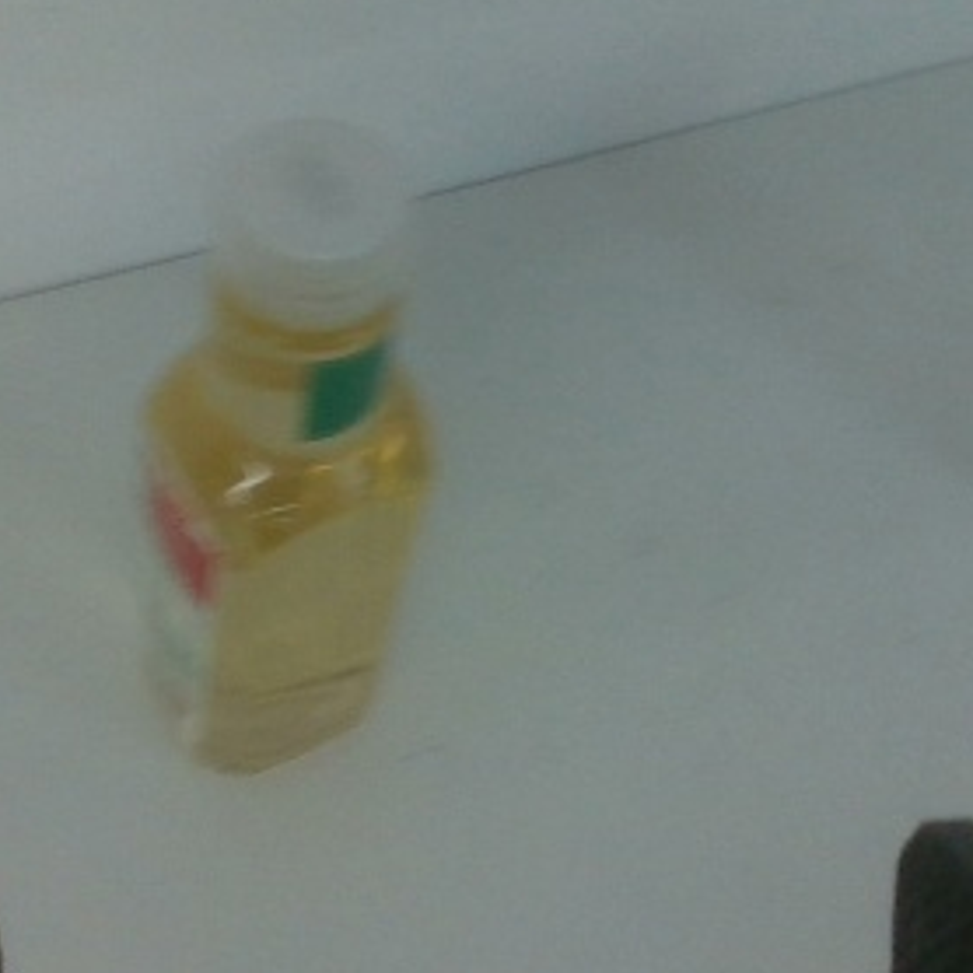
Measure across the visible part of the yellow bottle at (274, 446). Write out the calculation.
Actual size ≈ 6.7 cm
Edges: (148, 446), (432, 446)
Apparent size = 432 - 148 = 284 px
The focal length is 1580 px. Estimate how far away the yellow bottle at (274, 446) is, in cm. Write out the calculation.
Depth = focal length * actual size / apparent size = 1580 * 6.7 / 284 = 37.3 cm
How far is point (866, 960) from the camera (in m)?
0.455
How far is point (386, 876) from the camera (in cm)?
45.3
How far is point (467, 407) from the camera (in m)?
0.554
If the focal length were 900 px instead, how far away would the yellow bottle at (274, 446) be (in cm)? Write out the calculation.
Depth = focal length * actual size / apparent size = 900 * 6.7 / 284 = 21.2 cm
